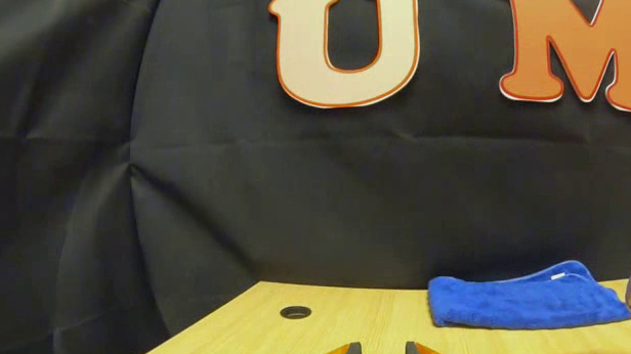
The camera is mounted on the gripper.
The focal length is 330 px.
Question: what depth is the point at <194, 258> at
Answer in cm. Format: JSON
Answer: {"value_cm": 65.9}

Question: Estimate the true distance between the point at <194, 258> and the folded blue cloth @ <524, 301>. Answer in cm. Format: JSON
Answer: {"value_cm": 64.2}

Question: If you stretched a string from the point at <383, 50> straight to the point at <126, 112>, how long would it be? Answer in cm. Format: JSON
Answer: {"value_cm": 53.9}

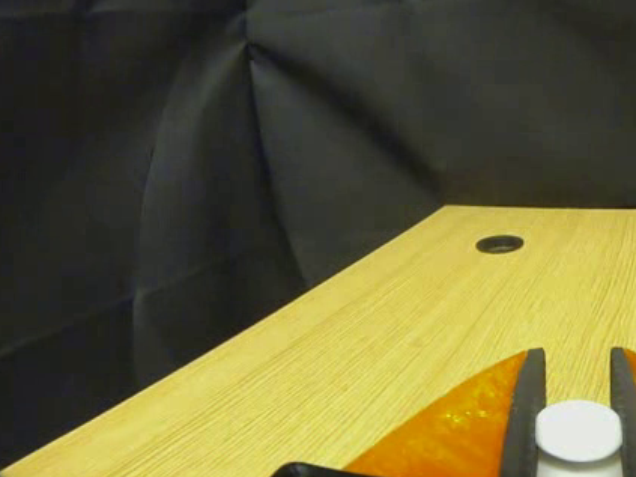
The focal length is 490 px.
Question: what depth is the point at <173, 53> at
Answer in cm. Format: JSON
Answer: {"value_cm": 58.8}

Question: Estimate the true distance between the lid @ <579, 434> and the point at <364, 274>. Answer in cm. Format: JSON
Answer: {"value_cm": 42.3}

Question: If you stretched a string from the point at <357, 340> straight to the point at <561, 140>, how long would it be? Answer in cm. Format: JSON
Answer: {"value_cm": 37.2}

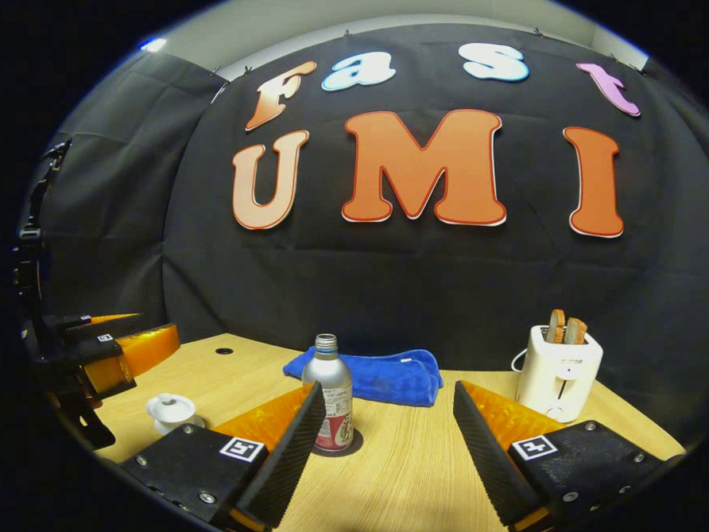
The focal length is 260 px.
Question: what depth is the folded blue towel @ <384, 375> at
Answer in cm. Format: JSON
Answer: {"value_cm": 50.4}

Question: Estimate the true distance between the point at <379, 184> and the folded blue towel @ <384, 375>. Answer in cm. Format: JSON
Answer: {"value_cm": 48.9}

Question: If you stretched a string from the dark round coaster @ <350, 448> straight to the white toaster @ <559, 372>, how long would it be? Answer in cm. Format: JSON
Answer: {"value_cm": 32.7}

